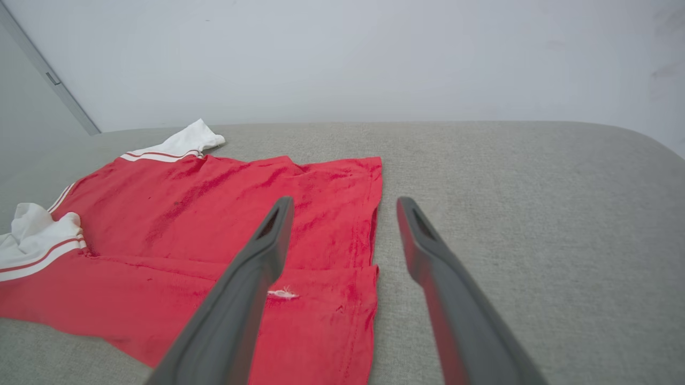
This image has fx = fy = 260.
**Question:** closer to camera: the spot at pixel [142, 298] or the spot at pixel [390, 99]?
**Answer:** spot at pixel [142, 298]

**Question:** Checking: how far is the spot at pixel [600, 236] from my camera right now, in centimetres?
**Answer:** 21.4

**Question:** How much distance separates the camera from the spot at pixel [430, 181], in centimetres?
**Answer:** 28.6

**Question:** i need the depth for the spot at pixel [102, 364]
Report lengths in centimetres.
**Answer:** 18.5

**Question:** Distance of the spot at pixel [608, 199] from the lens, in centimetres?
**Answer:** 24.3

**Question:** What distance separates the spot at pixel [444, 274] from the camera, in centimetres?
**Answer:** 7.2

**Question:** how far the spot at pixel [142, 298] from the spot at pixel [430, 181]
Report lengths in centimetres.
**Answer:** 29.3

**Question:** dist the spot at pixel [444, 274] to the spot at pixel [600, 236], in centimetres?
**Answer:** 23.8

